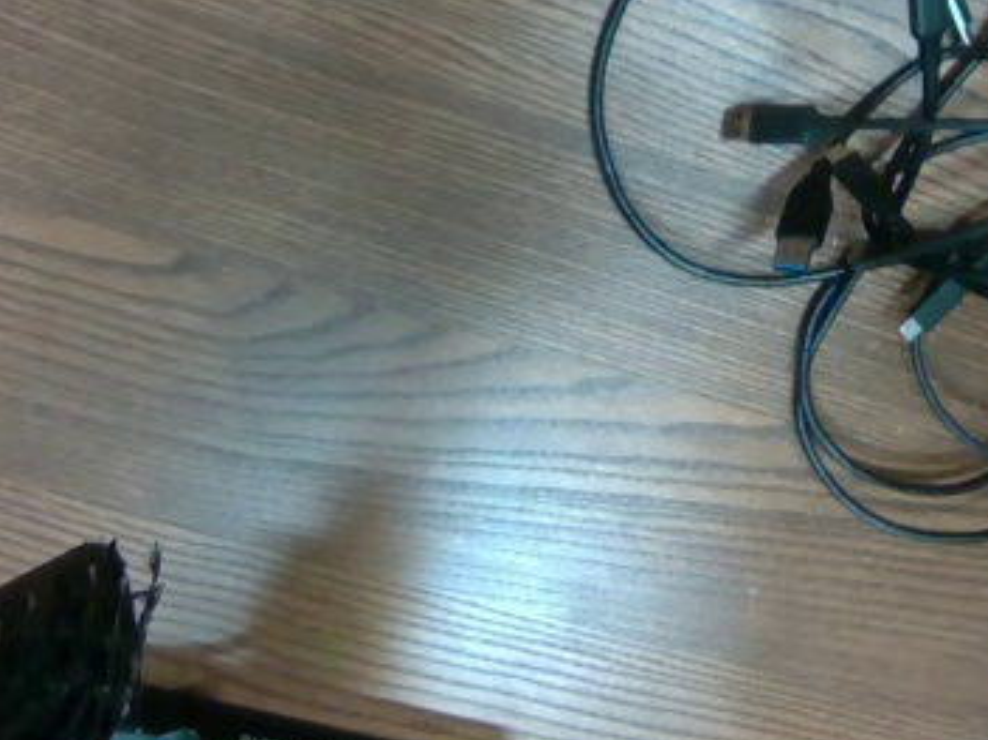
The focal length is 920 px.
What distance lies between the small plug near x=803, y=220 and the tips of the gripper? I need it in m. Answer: about 0.254 m
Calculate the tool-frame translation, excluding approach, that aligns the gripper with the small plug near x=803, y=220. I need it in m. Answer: right 0.079 m and down 0.055 m
